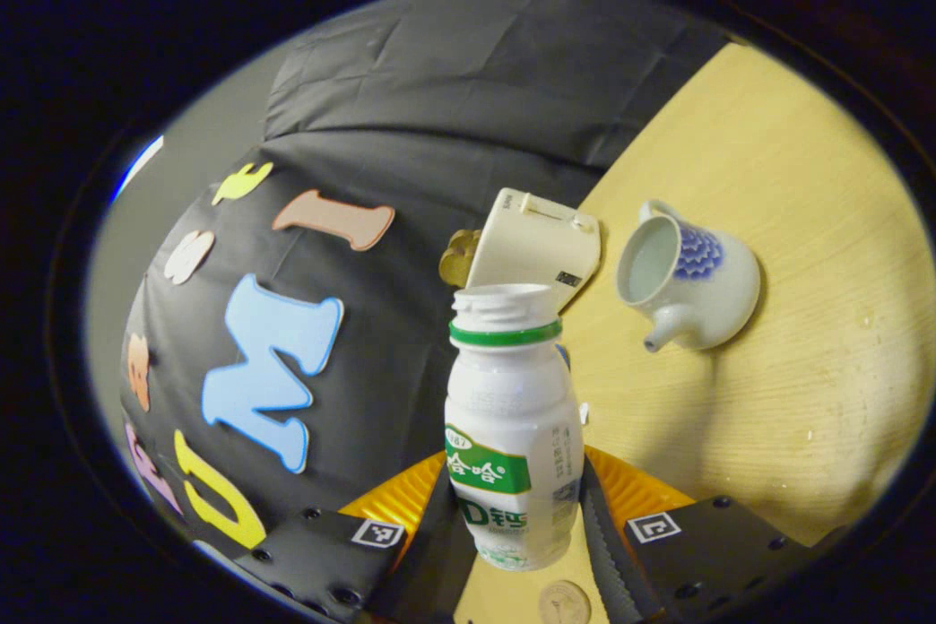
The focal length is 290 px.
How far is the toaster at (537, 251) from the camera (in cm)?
38.5
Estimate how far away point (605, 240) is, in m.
0.382
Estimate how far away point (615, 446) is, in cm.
21.7
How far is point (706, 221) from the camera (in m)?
0.181
